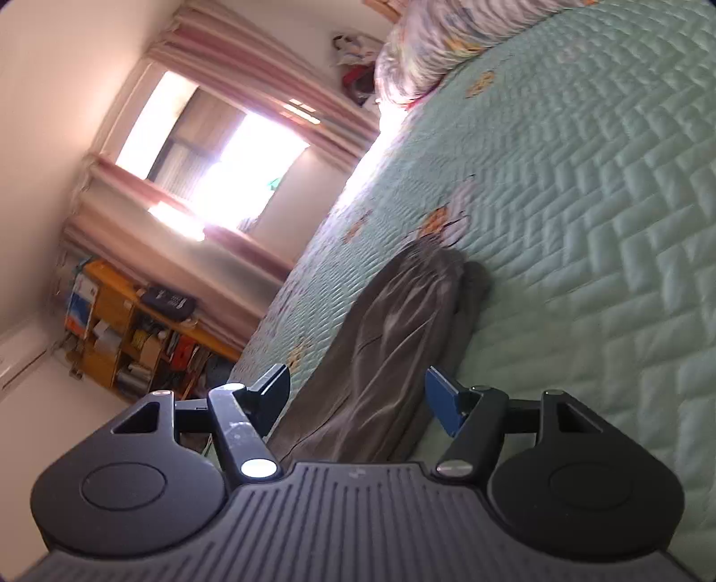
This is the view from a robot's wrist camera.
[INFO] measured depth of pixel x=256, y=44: 1.9 m.
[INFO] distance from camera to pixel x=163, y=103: 2.3 m.
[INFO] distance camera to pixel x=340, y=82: 2.1 m.
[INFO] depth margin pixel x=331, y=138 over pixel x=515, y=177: 2.0 m.
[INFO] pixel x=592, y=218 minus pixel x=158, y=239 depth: -2.1 m.
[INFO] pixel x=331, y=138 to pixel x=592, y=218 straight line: 2.3 m.
